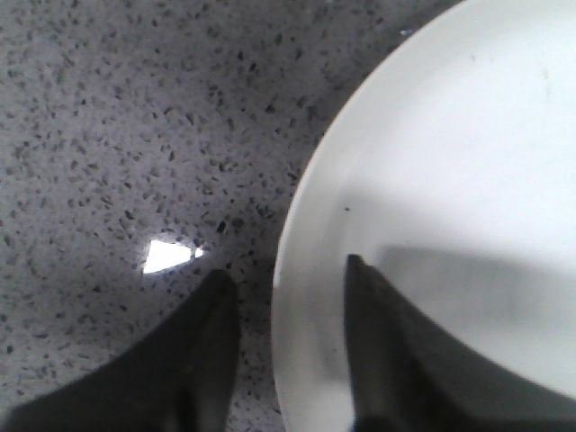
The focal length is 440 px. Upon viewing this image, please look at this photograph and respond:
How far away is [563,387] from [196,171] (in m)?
0.125

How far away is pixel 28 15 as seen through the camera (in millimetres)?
129

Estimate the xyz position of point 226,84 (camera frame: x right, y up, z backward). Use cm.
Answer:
(-1.8, 3.3, -12.9)

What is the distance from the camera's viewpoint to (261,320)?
132mm

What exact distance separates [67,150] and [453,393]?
118mm

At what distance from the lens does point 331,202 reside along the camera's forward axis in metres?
0.125

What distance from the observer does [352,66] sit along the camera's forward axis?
0.129 m

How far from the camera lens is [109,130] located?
13.0 centimetres

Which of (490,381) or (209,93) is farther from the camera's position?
(209,93)

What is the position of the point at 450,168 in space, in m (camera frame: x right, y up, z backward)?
(0.047, 0.008, -0.128)

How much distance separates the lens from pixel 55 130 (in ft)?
0.427

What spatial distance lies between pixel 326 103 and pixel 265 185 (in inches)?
1.18

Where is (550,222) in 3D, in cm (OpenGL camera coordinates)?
(7.6, -0.8, -12.9)

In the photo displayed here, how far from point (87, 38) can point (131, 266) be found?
68 mm

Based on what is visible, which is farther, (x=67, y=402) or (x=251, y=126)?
(x=251, y=126)

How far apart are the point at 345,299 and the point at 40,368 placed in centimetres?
9.3

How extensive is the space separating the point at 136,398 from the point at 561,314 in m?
0.123

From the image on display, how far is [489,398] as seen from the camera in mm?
63

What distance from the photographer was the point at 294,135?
0.130 metres

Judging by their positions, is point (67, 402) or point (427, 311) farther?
point (427, 311)

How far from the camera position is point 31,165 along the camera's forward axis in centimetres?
13.0
